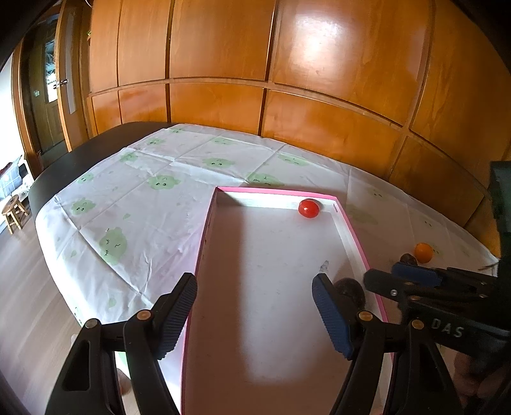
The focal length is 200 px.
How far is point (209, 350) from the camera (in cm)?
14.2
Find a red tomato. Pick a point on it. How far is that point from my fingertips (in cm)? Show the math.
Where the fingertips would meet: pixel (253, 273), depth ≈ 13.1 cm
Red tomato: pixel (307, 208), depth ≈ 27.0 cm
Forward = object depth - fingertip depth = 27.0 - 13.1 = 13.9 cm
Right of the fingertips ≈ 7.6 cm
Down from the fingertips ≈ -5.5 cm
Straight-line distance = √(forward² + right² + down²) = √(13.9² + 7.6² + (-5.5)²) = 16.8 cm
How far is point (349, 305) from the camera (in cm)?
7.8
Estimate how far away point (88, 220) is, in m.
0.233
